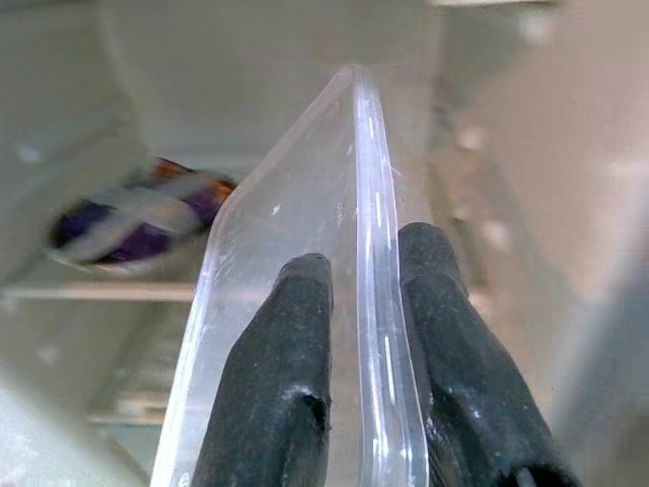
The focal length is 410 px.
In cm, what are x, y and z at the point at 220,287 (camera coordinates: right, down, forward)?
(-4.8, 2.2, 19.0)

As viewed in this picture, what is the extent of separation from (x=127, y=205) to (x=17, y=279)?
4.11 inches

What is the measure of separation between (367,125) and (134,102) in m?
0.45

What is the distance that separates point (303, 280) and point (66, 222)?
0.36 m

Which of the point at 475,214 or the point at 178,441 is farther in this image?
the point at 475,214

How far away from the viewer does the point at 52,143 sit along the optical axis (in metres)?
0.38

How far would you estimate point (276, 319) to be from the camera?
68mm

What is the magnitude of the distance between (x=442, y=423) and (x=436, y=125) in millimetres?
401

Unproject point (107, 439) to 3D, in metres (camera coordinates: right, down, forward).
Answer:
(-0.225, 0.208, 0.425)

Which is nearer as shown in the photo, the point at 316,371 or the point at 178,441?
the point at 316,371

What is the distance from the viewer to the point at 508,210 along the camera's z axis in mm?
256

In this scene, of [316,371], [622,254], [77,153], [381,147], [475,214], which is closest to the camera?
[316,371]

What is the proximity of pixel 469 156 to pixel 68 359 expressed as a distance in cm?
41.9

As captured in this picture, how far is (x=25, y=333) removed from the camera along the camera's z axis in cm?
35.3

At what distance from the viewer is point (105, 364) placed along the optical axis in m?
0.45

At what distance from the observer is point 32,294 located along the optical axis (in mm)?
325

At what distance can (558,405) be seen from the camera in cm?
19.6

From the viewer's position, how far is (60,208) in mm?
384

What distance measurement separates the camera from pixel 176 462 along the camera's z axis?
14.8cm

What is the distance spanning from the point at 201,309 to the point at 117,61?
0.40m

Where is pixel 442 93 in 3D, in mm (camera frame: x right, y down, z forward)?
(118, -146, 403)

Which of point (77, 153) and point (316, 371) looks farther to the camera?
point (77, 153)

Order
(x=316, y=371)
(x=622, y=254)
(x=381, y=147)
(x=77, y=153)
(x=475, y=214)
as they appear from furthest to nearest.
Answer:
(x=77, y=153)
(x=475, y=214)
(x=622, y=254)
(x=381, y=147)
(x=316, y=371)
